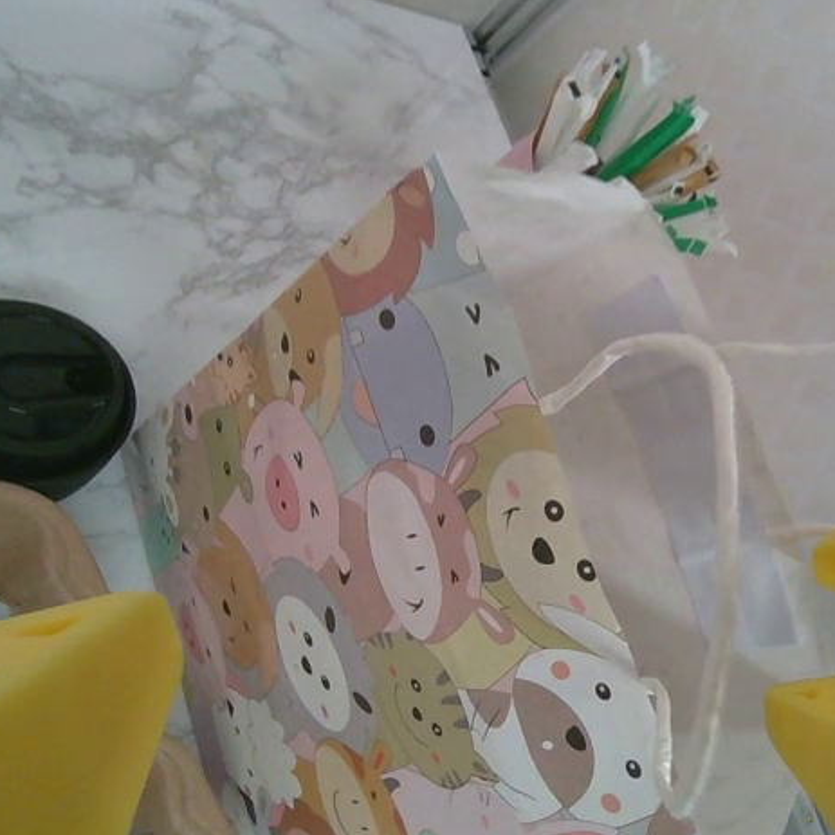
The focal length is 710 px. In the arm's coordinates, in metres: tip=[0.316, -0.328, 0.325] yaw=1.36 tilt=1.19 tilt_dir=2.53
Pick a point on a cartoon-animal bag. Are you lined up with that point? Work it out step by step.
Cartoon-animal bag: at (410, 679)
Going straight down, the gripper lands at: (20, 738)
Error right in the picture ≈ 0.065 m
Error up in the picture ≈ 0.014 m
Picture right, in the arm's axes = (cos(yaw), sin(yaw)) = (cos(1.36), sin(1.36)) = (0.209, 0.978)
Picture up, in the arm's axes = (-sin(yaw), cos(yaw)) = (-0.978, 0.209)
Move = error right × picture right + error up × picture up = 0.065 × (0.209, 0.978) + 0.014 × (-0.978, 0.209) = (0.000, 0.066) m
Goal = tip + move = (0.316, -0.328) + (0.000, 0.066) = (0.316, -0.262) m
Length of the move = √(0.000² + 0.066²) = 0.066 m
Lined up (within 0.02 m)? 0.066 ≥ 0.02, so no
